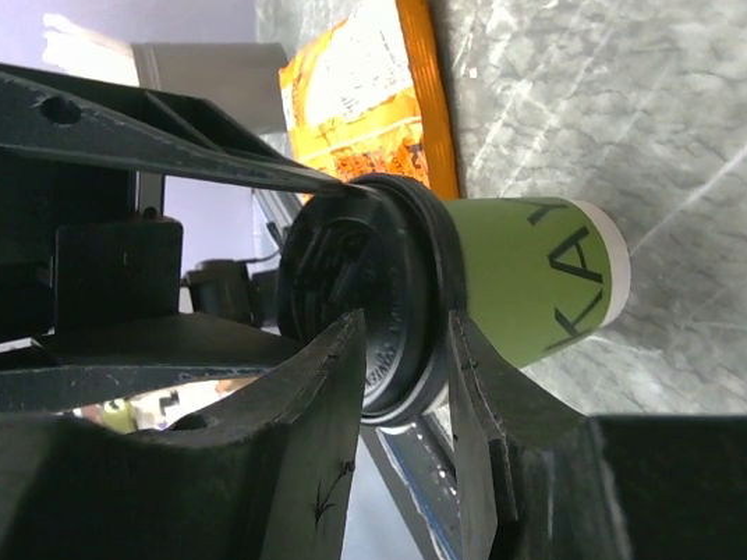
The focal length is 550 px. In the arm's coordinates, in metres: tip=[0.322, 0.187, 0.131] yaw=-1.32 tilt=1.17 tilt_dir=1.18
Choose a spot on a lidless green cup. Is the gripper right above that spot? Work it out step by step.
Lidless green cup: pixel (547, 259)
Spot straight below the gripper: (696, 259)
Gap right in the image ≈ -0.019 m
Gap up in the image ≈ 0.003 m
Image right, in the arm's axes = (cos(yaw), sin(yaw)) = (cos(-1.32), sin(-1.32)) = (0.248, -0.969)
Image up, in the arm's axes = (-sin(yaw), cos(yaw)) = (0.969, 0.248)
Move = gap right · image right + gap up · image up = -0.019 · (0.248, -0.969) + 0.003 · (0.969, 0.248) = (-0.002, 0.019) m
Goal = tip + move = (0.322, 0.187) + (-0.002, 0.019) = (0.320, 0.206) m
Length of the move = √((-0.002)² + 0.019²) = 0.019 m
Lined up (within 0.02 m)? 0.019 < 0.02, so yes
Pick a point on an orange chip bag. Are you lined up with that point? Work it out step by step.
Orange chip bag: pixel (364, 102)
Spot straight below the gripper: (696, 259)
Gap right in the image ≈ -0.235 m
Gap up in the image ≈ 0.052 m
Image right, in the arm's axes = (cos(yaw), sin(yaw)) = (cos(-1.32), sin(-1.32)) = (0.248, -0.969)
Image up, in the arm's axes = (-sin(yaw), cos(yaw)) = (0.969, 0.248)
Move = gap right · image right + gap up · image up = -0.235 · (0.248, -0.969) + 0.052 · (0.969, 0.248) = (-0.008, 0.241) m
Goal = tip + move = (0.322, 0.187) + (-0.008, 0.241) = (0.314, 0.428) m
Length of the move = √((-0.008)² + 0.241²) = 0.241 m
Lined up (within 0.02 m)? 0.241 ≥ 0.02, so no
